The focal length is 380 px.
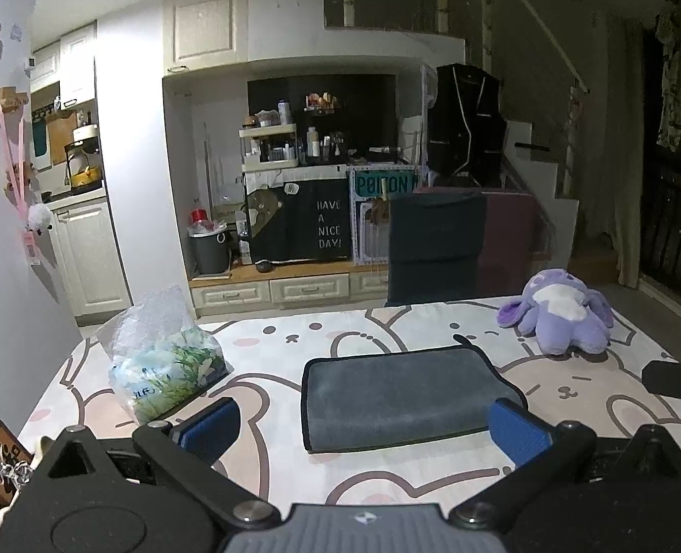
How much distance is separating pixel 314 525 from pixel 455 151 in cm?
219.9

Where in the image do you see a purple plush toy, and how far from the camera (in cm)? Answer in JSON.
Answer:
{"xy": [563, 311], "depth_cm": 58.6}

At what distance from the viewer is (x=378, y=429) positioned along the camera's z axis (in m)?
0.43

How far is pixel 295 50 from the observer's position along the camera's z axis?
174.7cm

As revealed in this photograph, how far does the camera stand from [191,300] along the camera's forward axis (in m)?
2.27

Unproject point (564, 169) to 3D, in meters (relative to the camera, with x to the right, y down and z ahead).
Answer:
(1.496, -0.764, 2.173)

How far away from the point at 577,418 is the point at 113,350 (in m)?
0.67

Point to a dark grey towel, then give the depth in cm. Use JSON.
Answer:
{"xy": [406, 397], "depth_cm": 49.3}

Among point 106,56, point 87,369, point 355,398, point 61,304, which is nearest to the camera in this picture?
point 355,398

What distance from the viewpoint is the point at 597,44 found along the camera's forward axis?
207.5 cm

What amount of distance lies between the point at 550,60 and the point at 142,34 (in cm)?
244.6

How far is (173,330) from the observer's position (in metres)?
0.53

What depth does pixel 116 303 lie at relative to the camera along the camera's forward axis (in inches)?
87.90

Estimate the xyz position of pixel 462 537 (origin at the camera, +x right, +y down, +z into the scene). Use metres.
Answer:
(0.019, 0.042, 0.048)

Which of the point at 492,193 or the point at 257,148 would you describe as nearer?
the point at 492,193

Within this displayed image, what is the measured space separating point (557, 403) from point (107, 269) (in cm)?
249.7

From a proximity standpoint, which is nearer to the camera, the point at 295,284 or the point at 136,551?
the point at 136,551

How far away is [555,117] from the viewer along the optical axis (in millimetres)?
2022

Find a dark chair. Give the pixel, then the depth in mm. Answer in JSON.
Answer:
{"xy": [434, 248], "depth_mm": 1376}

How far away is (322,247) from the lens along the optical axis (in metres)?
2.31
